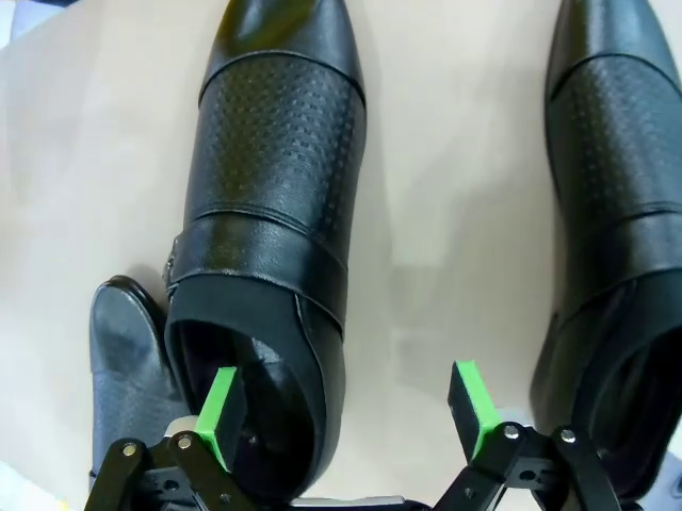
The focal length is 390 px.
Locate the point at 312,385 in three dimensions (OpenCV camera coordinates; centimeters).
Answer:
(-0.9, 3.9, 11.8)

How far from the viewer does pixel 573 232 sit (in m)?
0.14

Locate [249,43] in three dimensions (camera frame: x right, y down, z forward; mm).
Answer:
(-40, -97, 149)

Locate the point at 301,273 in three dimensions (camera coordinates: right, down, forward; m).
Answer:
(-0.013, 0.003, 0.127)

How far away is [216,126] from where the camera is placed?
0.483ft

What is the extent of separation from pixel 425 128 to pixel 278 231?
101 mm

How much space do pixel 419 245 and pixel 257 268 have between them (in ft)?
0.34

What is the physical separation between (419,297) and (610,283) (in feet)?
0.35

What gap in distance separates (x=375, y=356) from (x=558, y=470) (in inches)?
5.79

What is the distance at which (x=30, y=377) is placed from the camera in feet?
1.02

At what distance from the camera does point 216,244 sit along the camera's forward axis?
0.404 ft

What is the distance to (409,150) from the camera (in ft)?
0.61

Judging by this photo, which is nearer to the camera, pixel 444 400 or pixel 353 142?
pixel 353 142

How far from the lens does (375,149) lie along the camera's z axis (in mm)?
190

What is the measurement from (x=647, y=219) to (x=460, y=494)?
0.377 feet

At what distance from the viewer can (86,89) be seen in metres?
0.21

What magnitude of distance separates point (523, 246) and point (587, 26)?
117mm

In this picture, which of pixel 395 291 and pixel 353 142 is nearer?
pixel 353 142

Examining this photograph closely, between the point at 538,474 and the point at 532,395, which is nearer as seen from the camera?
the point at 538,474

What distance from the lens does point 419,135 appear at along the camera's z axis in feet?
0.60

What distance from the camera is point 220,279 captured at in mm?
119

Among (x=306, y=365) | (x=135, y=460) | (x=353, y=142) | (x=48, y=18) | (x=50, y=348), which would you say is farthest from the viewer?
(x=50, y=348)

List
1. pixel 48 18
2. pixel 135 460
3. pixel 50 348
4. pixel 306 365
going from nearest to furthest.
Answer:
1. pixel 135 460
2. pixel 306 365
3. pixel 48 18
4. pixel 50 348
